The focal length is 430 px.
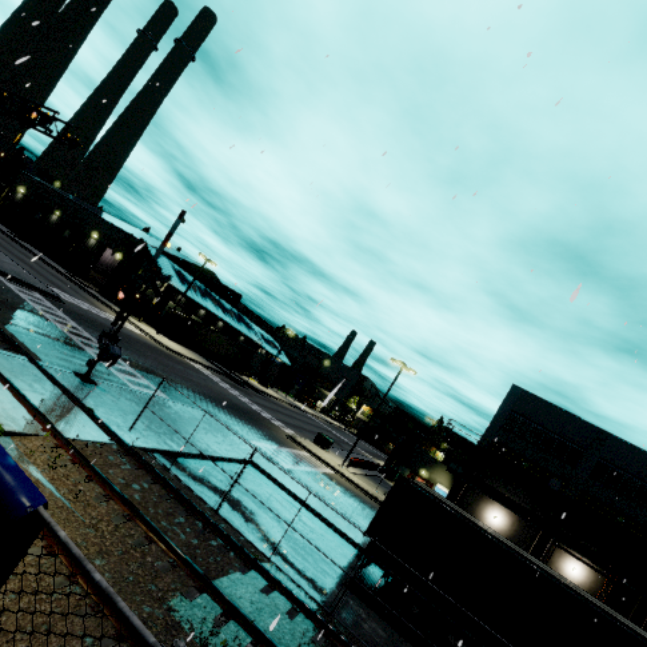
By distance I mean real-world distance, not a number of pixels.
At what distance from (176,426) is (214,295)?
47.3m

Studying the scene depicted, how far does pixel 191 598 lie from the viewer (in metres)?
7.39

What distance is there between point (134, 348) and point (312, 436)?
21.9 m

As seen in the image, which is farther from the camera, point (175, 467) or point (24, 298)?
point (24, 298)

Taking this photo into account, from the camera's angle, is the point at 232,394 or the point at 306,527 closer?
the point at 306,527

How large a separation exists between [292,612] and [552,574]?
8.10 metres

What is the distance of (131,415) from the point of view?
15.2 m

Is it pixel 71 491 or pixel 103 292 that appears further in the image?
pixel 103 292

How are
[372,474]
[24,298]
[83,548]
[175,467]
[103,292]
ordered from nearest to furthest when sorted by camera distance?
[83,548] → [175,467] → [24,298] → [372,474] → [103,292]

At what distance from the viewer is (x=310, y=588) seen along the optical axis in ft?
35.4

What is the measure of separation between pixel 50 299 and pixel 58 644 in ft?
96.5

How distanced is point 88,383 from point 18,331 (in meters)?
4.81

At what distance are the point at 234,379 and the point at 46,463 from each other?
43.8 meters

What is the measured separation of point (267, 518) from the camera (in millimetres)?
14859

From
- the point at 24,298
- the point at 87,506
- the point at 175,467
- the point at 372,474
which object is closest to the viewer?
the point at 87,506

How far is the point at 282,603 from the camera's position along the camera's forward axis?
895 cm

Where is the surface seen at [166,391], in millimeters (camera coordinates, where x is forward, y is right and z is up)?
(23713, -8806, -3898)

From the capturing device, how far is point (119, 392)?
17.1 metres

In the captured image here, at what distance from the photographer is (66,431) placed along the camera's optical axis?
10.9m

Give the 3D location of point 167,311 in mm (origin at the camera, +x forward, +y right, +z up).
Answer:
(57126, -20728, 1342)

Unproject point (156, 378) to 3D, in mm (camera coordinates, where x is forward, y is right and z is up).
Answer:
(25673, -10073, -3406)

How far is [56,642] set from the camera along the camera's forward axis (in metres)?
5.06

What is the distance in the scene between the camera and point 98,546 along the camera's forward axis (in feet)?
24.3
